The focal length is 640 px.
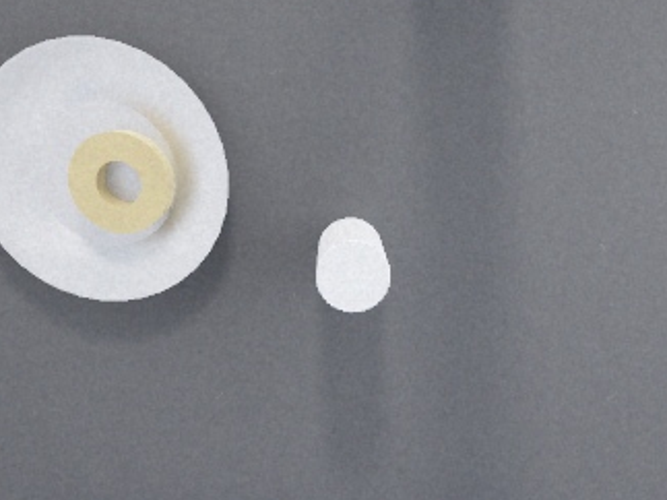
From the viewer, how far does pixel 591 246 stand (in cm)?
50.2

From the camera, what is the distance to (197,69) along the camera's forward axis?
1.556 feet

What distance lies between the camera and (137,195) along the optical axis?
0.489 metres

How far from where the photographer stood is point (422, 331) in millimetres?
518

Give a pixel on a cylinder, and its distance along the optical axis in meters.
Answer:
[352, 265], 0.422 meters

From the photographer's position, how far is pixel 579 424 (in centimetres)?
53.6

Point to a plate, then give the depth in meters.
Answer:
[42, 145], 0.482 meters

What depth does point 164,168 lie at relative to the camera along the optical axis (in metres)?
0.466
